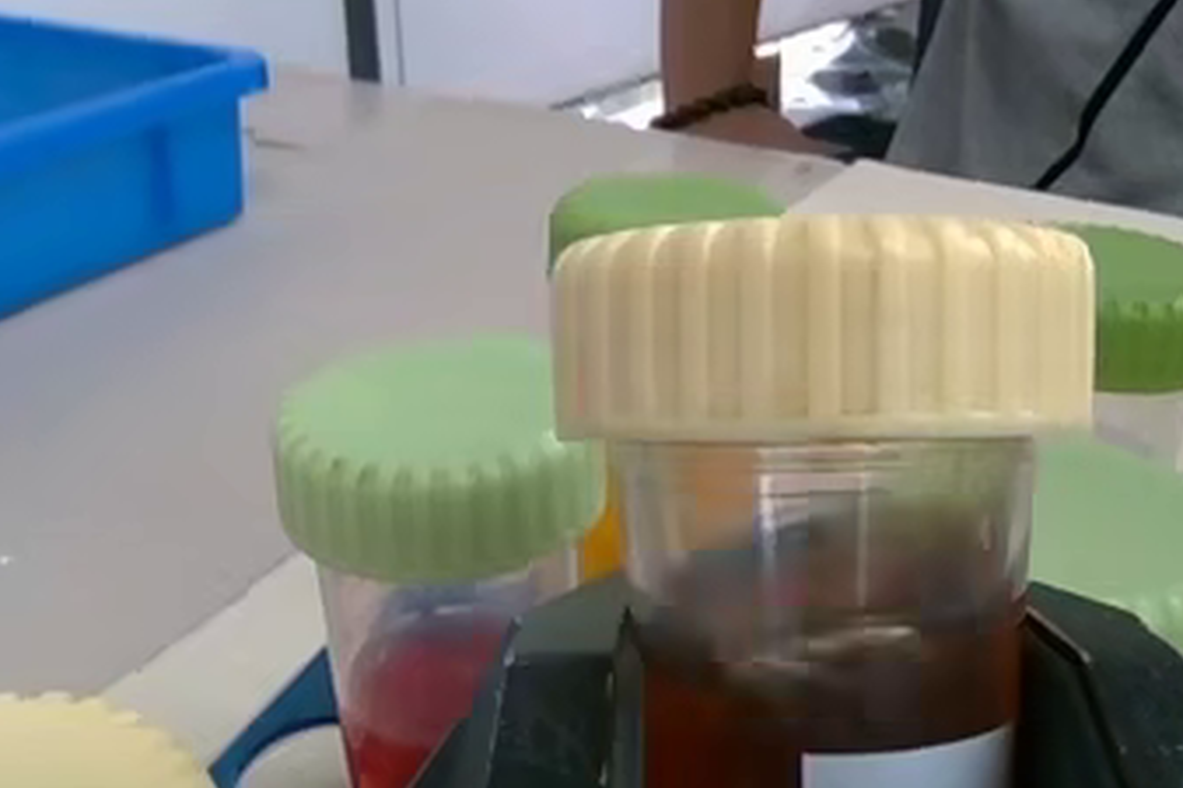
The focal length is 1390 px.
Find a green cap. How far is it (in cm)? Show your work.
Location: (428, 471)
Endpoints: (276, 486), (568, 445)
Size in pixels = sqrt((568 - 276)^2 + (486 - 445)^2) = 295 px
True size ≈ 3.0 cm
Depth = focal length * true size / size in pixels = 1390 * 3.0 / 295 = 14.1 cm
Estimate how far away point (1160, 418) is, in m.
0.182
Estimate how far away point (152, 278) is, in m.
0.491
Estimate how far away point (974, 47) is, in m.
0.849
